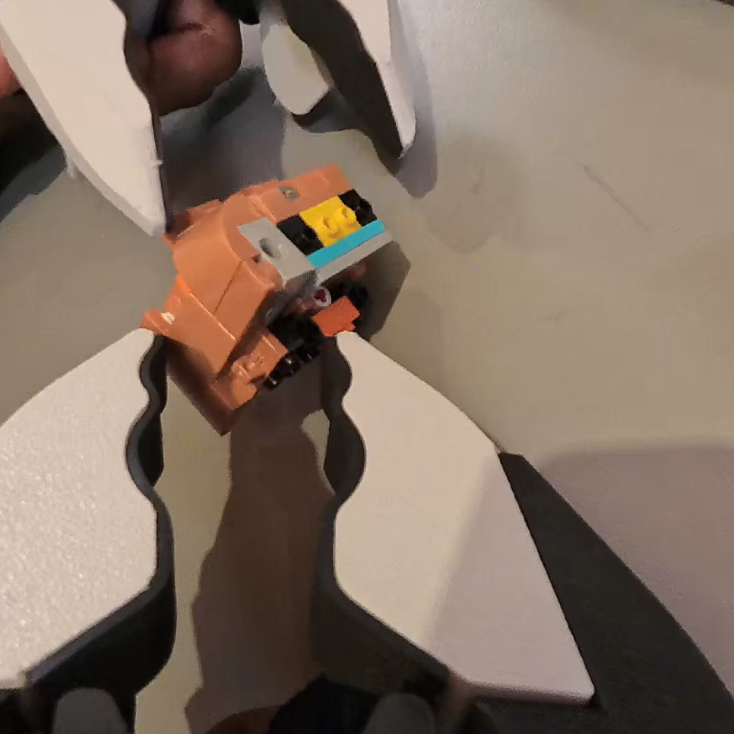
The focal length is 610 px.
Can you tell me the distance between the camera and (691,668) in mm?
73

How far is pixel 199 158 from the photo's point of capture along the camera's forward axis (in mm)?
232

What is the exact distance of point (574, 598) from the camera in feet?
0.256

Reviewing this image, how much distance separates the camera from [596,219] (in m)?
0.153

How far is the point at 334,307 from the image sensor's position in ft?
0.475

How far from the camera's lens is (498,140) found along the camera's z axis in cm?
17.2

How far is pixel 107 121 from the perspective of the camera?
0.116 metres
